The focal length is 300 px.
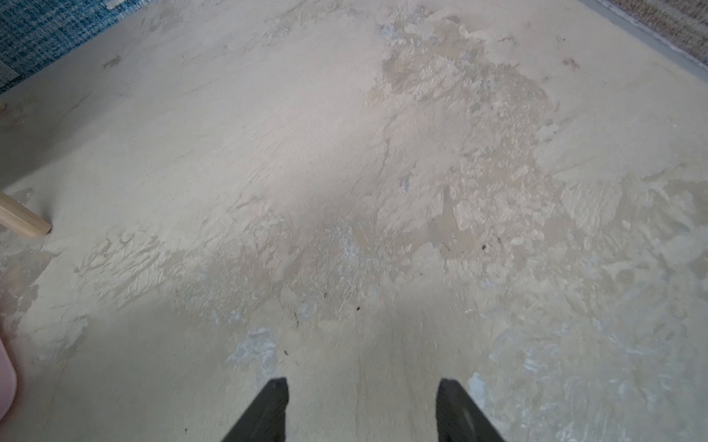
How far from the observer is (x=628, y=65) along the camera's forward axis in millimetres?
194

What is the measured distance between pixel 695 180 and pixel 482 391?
0.517 ft

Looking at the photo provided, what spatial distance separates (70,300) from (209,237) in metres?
0.117

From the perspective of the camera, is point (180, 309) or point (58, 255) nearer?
point (180, 309)

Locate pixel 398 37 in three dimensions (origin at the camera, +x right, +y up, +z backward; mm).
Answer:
(38, 144, -254)

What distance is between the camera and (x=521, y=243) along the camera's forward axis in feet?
0.547

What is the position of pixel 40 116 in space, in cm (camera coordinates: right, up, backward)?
(-34.3, 10.6, -33.9)

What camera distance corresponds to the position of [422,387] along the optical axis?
152mm

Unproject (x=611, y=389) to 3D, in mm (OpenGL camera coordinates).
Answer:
(119, -73, -133)

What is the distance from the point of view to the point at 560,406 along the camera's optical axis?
0.135 metres

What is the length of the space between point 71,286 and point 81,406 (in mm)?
87

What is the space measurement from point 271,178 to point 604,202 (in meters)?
0.213

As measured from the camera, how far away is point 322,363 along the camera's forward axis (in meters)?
0.168

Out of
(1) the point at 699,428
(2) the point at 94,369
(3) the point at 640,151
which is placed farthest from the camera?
(2) the point at 94,369

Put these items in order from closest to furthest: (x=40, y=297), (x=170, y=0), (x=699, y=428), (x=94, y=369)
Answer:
(x=699, y=428)
(x=94, y=369)
(x=40, y=297)
(x=170, y=0)

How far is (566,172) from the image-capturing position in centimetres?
17.6

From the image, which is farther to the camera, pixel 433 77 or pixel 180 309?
pixel 433 77

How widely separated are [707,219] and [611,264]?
5.3 cm

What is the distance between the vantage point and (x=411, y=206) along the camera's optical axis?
7.55 inches

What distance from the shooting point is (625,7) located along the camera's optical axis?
0.857 ft

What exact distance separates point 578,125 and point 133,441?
0.325m

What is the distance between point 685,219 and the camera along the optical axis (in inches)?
5.96

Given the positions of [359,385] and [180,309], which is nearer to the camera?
[359,385]
